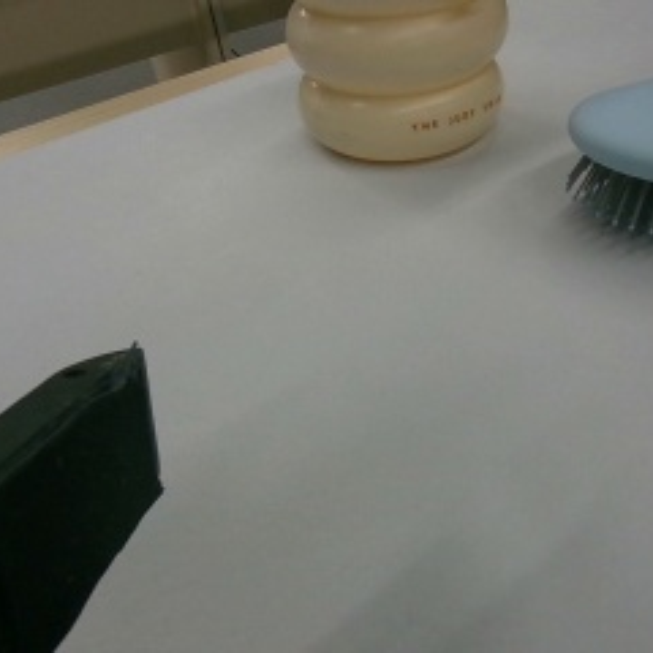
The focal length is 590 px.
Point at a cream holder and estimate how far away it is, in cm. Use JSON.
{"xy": [401, 88], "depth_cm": 25.5}
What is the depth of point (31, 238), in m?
0.264
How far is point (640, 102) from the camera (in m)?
0.229
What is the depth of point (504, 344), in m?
0.195
